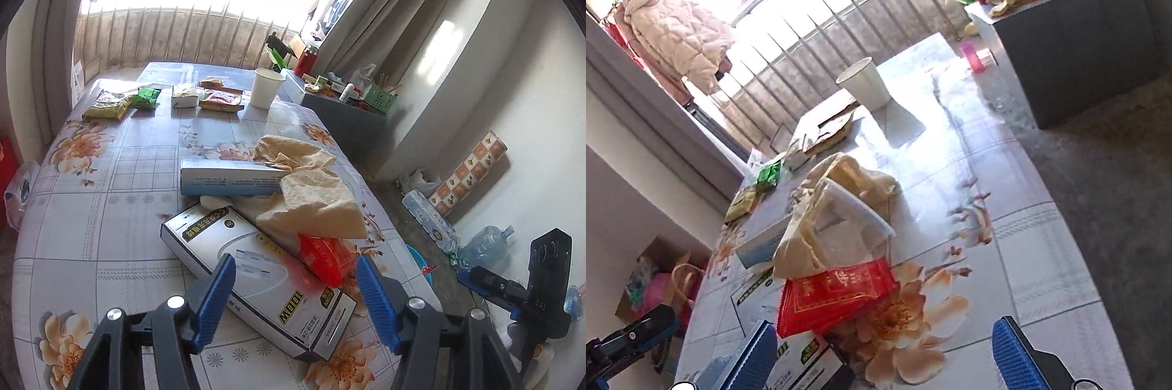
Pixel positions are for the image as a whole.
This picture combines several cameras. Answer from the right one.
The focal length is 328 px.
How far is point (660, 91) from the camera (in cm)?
100.4
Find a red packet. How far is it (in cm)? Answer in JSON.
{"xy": [837, 294], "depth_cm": 25.6}
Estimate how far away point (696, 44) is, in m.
1.395
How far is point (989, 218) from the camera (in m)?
0.261
